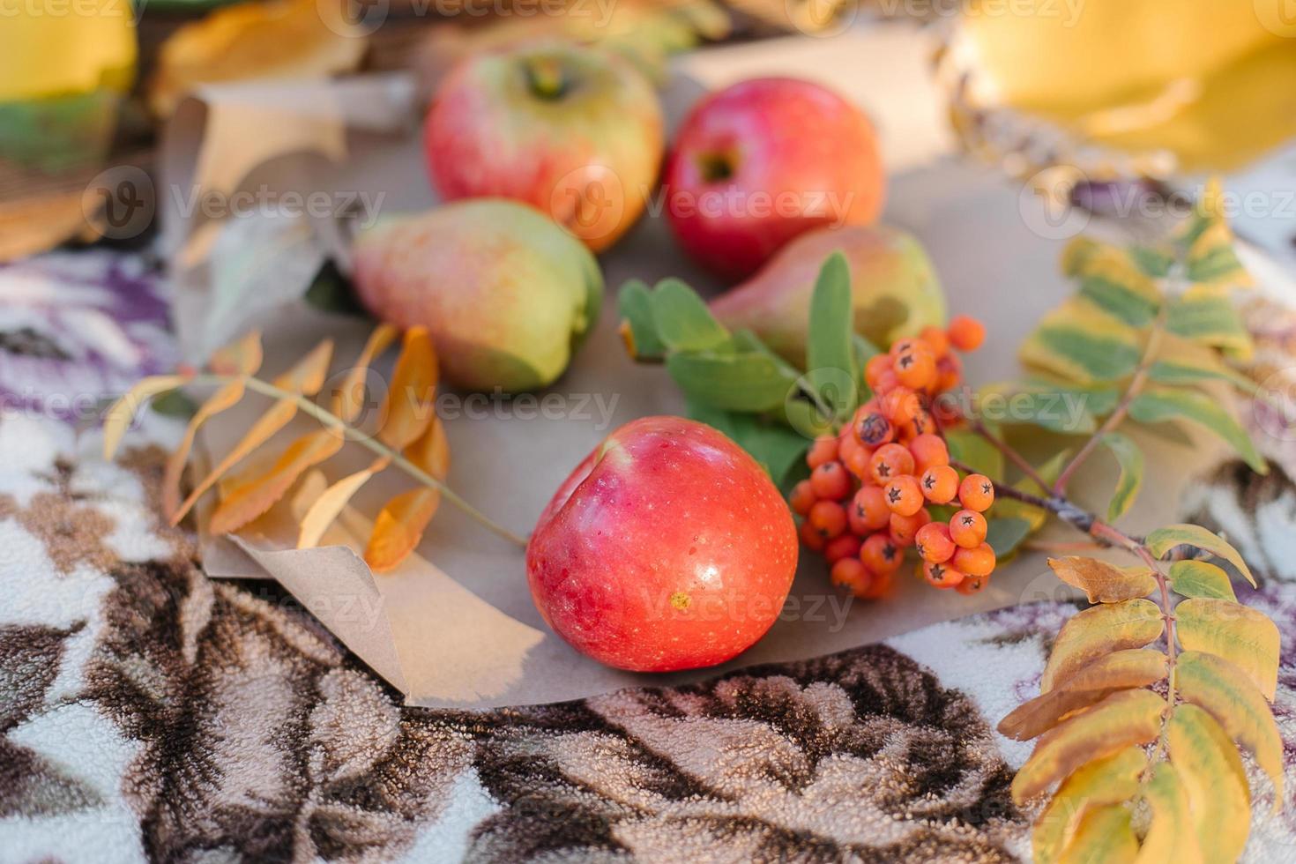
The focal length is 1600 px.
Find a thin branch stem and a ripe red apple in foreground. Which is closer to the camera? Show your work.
Thin branch stem: at (368, 444), depth ≈ 44.7 cm
Ripe red apple in foreground: at (664, 549), depth ≈ 39.0 cm
Comparison: 39.0 < 44.7
Closer to the camera: ripe red apple in foreground
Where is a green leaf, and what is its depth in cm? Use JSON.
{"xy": [832, 339], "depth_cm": 44.6}
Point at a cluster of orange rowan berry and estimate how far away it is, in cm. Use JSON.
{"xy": [899, 477], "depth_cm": 39.9}
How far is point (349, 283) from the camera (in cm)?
52.0
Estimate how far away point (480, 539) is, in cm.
45.0
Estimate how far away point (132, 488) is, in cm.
45.5
